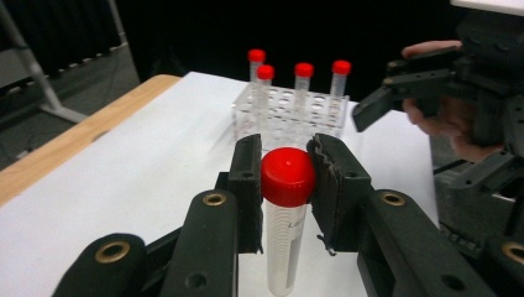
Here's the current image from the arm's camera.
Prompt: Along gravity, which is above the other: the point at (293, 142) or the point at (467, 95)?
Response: The point at (467, 95) is higher.

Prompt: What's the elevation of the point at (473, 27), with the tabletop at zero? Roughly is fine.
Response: Its height is 22 cm.

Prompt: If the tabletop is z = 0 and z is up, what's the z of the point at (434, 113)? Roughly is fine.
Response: It's 14 cm up.

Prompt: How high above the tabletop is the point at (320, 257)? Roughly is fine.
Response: Its height is 0 cm.

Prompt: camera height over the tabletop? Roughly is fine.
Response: It's 27 cm up.

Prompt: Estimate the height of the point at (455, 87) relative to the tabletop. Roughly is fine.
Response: Its height is 17 cm.

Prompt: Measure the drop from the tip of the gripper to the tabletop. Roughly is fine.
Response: The drop is 19 cm.

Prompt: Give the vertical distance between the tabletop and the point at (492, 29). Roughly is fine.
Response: Its height is 22 cm.

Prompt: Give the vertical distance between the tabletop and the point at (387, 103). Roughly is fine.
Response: Its height is 15 cm.

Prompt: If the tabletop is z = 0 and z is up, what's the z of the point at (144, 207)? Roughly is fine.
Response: It's 0 cm up.

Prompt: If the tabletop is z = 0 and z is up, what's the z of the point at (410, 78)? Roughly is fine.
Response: Its height is 17 cm.

